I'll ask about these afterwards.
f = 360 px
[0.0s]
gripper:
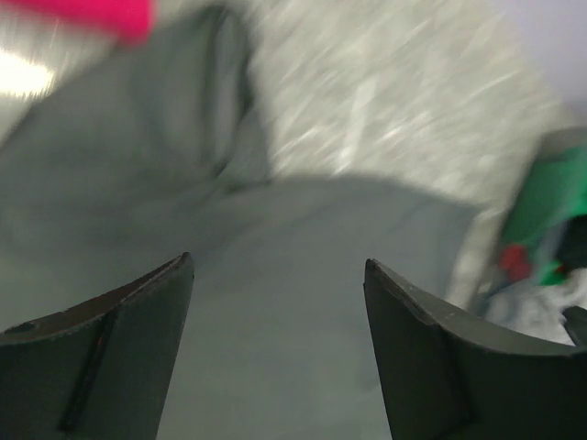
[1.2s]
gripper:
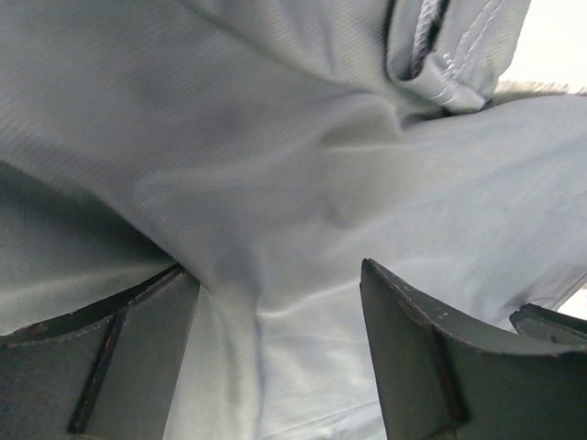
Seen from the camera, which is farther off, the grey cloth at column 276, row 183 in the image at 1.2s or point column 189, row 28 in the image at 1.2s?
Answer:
grey cloth at column 276, row 183 in the image at 1.2s
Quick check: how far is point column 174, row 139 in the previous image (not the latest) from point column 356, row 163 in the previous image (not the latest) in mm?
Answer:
190
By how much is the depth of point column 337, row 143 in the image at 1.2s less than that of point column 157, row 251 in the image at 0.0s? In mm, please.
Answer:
141
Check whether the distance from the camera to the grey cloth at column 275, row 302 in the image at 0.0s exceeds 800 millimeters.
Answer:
no
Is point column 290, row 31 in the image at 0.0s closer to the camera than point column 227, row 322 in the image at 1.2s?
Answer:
no
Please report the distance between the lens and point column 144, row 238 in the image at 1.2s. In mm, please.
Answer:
132
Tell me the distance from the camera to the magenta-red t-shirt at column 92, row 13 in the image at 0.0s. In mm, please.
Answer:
199
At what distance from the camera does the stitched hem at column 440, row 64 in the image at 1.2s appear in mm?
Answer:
139
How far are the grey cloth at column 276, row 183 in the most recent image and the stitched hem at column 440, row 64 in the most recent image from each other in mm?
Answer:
79
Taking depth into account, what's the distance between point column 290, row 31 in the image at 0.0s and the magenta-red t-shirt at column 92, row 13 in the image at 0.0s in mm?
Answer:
154
